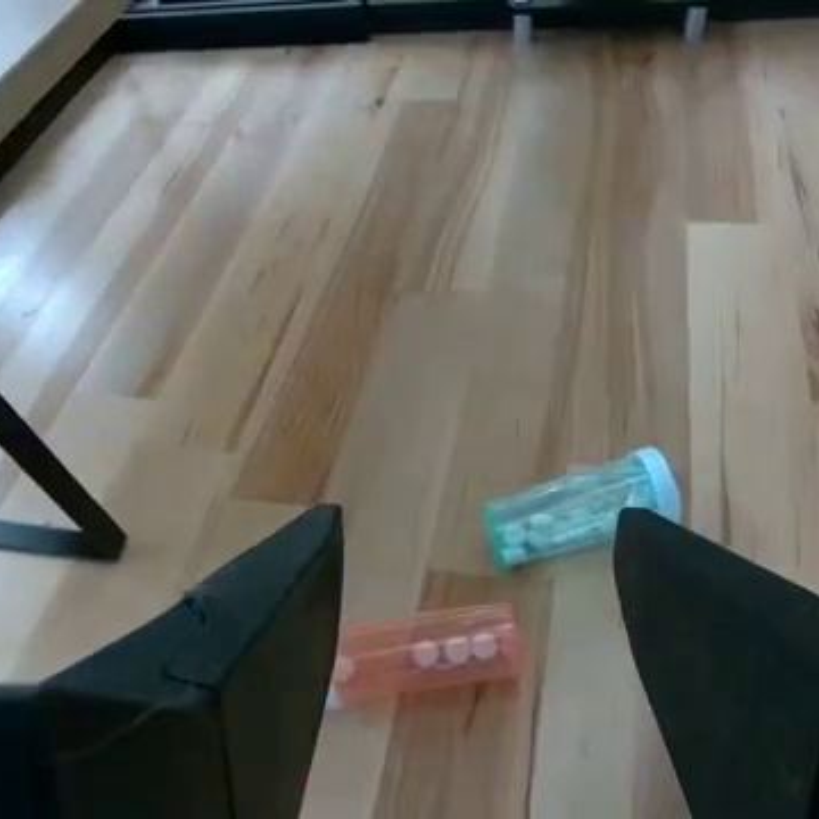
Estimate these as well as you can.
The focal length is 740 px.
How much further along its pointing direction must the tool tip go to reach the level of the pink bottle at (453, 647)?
8.7 centimetres
